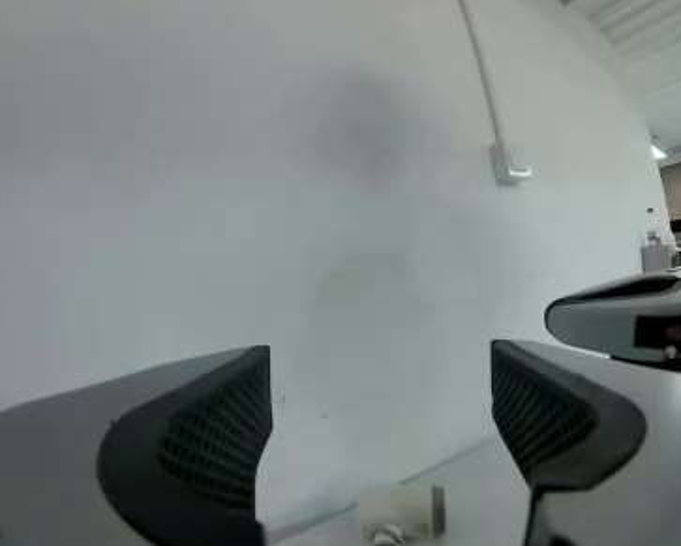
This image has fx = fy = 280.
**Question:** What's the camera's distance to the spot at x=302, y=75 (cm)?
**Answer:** 38.3 cm

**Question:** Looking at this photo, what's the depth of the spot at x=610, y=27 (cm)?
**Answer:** 88.5 cm

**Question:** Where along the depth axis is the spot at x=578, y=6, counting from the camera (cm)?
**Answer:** 74.5 cm

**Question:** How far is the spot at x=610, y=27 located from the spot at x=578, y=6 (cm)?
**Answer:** 56.7 cm

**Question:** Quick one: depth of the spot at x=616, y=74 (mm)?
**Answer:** 919 mm

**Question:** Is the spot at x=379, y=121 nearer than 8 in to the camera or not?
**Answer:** No

